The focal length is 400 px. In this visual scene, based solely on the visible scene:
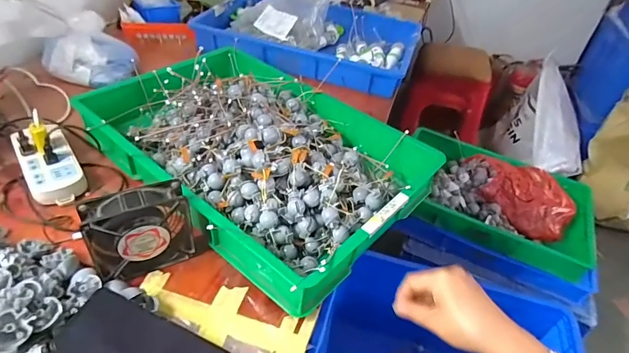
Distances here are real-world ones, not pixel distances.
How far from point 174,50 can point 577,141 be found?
6.185ft

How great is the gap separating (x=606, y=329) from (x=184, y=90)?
1707mm

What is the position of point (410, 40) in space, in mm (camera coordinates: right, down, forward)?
(285, -404, 1177)

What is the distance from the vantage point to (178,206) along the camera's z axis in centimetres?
49.2

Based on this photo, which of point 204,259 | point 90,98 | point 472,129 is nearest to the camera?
point 204,259

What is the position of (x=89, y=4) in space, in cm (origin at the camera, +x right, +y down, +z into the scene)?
(-71.7, -54.9, 126.2)

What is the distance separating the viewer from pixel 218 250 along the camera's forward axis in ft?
1.849

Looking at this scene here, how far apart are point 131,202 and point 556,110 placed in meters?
1.972

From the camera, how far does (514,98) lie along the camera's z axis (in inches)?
91.06

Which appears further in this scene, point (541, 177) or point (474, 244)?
point (541, 177)

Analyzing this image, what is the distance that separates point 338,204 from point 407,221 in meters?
0.652

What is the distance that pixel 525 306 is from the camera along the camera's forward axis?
1.090 m

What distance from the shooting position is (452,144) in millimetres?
1411

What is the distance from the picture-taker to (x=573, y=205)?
47.22 inches

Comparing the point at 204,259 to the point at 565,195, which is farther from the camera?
the point at 565,195

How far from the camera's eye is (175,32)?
113.8 cm

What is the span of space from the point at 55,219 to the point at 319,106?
1.658ft

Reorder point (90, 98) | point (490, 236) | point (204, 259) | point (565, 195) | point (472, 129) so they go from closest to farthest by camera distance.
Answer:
1. point (204, 259)
2. point (90, 98)
3. point (490, 236)
4. point (565, 195)
5. point (472, 129)

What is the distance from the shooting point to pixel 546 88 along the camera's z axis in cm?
183.6

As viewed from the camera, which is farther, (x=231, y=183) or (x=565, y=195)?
(x=565, y=195)

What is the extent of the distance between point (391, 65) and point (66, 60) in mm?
781

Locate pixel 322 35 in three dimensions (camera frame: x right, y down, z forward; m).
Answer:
(0.024, -0.421, 1.182)

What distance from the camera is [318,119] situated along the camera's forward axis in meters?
0.783
